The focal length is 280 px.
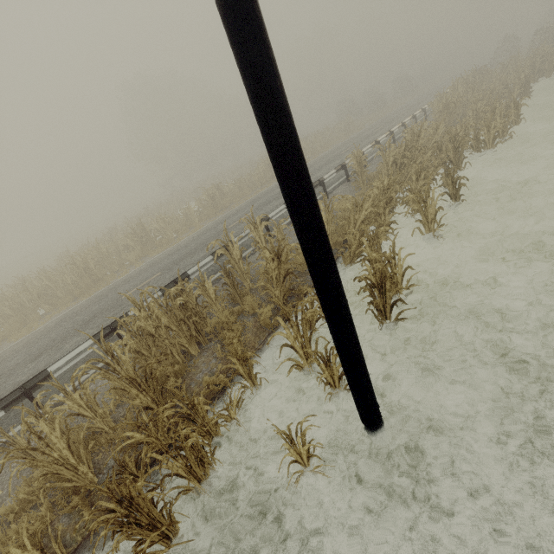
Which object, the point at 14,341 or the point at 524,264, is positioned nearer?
the point at 524,264

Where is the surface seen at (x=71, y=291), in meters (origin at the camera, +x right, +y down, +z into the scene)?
(-10.94, 0.76, 14.73)

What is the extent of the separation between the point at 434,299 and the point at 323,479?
426cm

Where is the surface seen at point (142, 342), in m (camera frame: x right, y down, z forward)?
(-2.68, 1.30, 5.51)

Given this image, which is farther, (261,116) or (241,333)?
(241,333)

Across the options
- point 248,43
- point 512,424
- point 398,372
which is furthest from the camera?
point 398,372

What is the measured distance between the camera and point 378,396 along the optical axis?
14.9ft

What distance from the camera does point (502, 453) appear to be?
11.1 feet

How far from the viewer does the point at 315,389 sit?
5066 mm

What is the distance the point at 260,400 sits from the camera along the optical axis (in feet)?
17.3

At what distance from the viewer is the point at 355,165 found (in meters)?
11.3

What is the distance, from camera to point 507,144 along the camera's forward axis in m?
12.4

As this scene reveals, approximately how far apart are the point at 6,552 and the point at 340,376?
16.7 ft

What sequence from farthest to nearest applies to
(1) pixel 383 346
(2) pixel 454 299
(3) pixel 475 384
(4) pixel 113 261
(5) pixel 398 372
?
(4) pixel 113 261 → (2) pixel 454 299 → (1) pixel 383 346 → (5) pixel 398 372 → (3) pixel 475 384

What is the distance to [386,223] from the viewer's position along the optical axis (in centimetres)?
778

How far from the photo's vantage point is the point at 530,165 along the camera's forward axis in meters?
9.88

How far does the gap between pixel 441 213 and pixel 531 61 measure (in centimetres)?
1938

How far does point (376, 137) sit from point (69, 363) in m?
22.8

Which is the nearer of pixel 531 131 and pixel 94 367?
pixel 94 367

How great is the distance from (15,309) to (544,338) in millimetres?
19512

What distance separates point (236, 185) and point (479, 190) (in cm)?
1799
